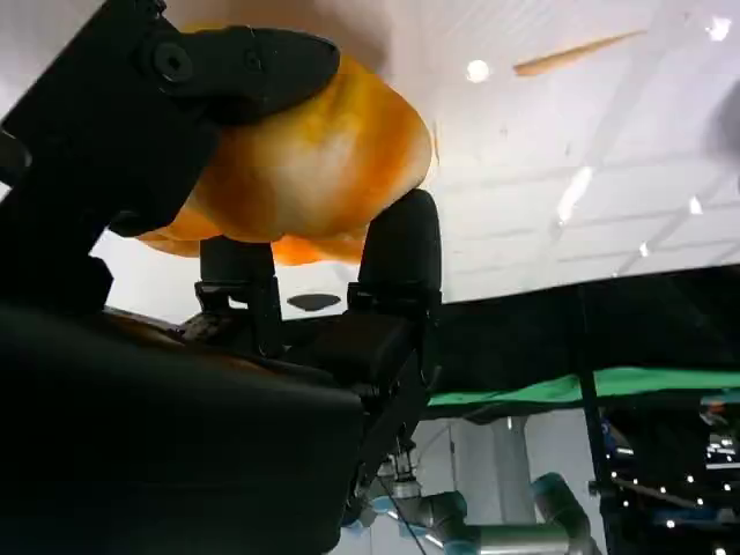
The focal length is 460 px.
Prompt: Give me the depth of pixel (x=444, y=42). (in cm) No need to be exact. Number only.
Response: 15

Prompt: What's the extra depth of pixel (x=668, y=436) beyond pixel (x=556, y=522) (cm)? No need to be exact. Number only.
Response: 163

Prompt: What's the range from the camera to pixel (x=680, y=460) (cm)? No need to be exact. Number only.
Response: 275

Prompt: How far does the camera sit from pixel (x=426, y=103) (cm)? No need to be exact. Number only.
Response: 18

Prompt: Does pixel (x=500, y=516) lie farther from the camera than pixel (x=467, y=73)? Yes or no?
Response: yes

